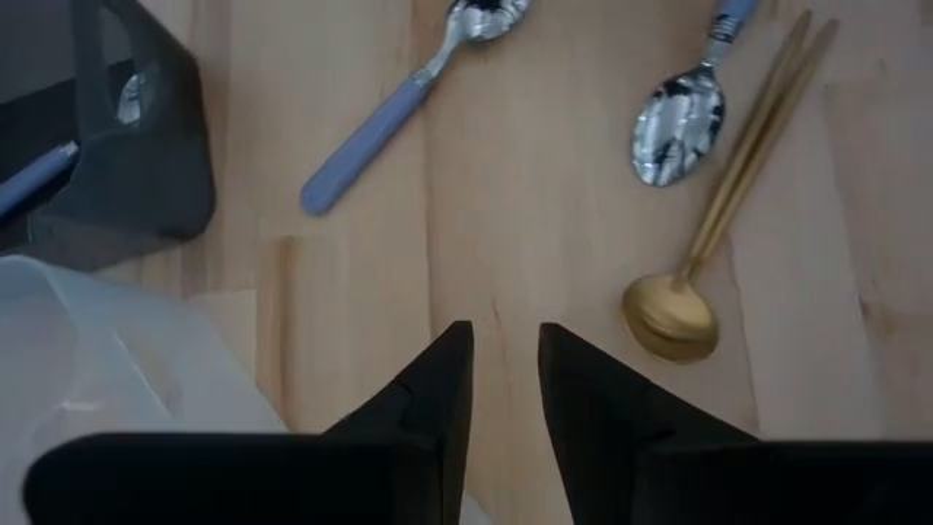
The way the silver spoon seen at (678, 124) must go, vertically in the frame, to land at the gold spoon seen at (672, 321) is down.
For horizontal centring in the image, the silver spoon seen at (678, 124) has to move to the left.
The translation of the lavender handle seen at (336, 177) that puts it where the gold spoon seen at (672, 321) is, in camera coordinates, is 14.9 cm right, 6.8 cm down and 5.4 cm back.
